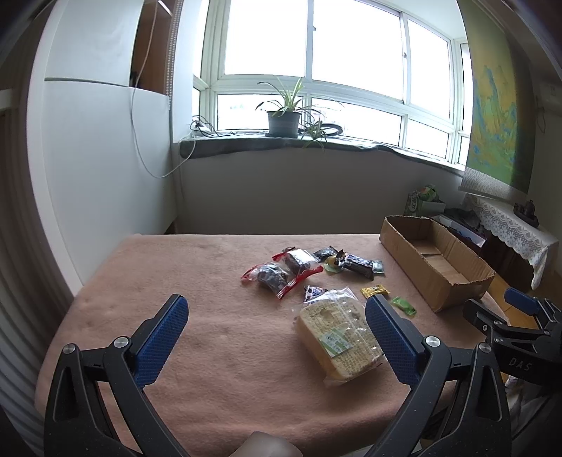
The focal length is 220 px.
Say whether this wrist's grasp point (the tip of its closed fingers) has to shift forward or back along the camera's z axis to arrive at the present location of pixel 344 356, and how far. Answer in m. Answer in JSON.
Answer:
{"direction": "forward", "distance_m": 0.063}

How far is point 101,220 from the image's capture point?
1.198 ft

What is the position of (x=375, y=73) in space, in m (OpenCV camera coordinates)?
(0.811, -1.327, 1.284)

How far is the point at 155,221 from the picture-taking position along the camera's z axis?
26.34 inches

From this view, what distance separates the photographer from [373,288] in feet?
1.082

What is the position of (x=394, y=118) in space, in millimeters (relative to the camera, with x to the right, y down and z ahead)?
(1012, -988, 1468)

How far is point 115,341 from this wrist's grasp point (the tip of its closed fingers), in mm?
95

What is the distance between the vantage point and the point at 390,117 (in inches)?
57.60

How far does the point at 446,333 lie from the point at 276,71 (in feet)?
5.617

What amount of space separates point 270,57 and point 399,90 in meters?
1.124

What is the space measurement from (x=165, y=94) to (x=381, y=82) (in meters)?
1.657

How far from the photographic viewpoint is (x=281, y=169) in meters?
0.844

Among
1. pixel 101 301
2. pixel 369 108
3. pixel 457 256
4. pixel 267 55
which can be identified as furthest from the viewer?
pixel 369 108

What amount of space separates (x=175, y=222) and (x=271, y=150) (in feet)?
1.718

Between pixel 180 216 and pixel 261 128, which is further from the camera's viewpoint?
pixel 261 128

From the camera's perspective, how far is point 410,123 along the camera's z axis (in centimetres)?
146.9

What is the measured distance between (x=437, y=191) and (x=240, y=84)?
145.5cm

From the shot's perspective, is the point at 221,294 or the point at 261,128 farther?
the point at 261,128

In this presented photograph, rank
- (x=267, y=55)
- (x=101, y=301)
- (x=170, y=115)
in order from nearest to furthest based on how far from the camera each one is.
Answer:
(x=101, y=301)
(x=170, y=115)
(x=267, y=55)

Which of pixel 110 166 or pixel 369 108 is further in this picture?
pixel 369 108

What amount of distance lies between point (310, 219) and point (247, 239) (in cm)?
54.2

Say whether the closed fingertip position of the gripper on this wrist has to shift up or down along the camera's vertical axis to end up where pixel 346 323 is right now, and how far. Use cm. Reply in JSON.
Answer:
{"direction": "down", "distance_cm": 6.7}

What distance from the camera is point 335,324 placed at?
22.3 cm

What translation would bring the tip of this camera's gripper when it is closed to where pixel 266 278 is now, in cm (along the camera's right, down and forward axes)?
(-1.6, 3.4, 19.7)

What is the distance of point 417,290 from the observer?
12.92 inches

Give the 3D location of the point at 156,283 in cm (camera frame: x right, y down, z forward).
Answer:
(-20.8, 8.5, 32.4)

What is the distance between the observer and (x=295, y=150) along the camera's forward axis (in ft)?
2.665
